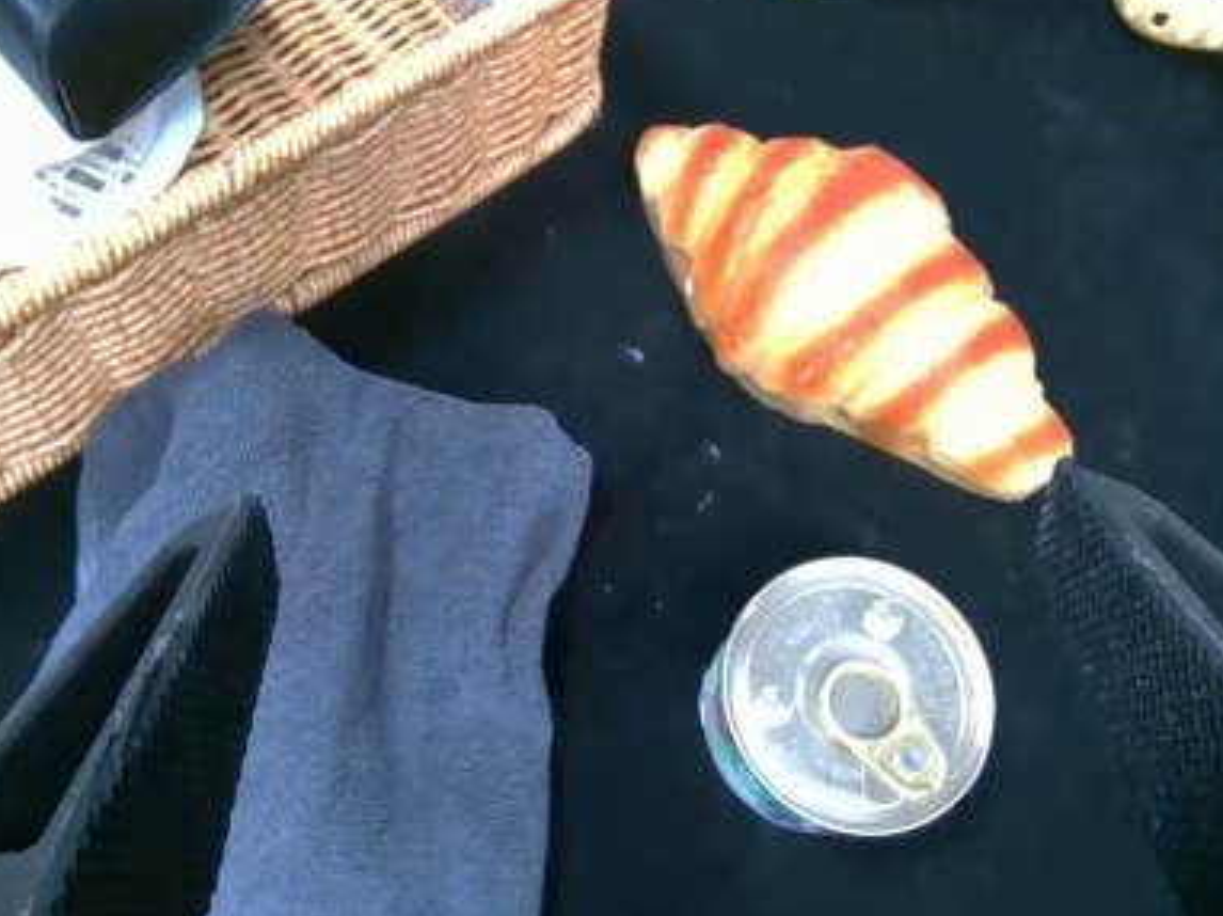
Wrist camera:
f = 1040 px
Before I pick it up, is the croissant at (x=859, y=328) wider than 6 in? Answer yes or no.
no
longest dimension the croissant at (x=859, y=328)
~4.9 in
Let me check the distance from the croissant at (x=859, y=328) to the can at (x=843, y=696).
~4.0 in
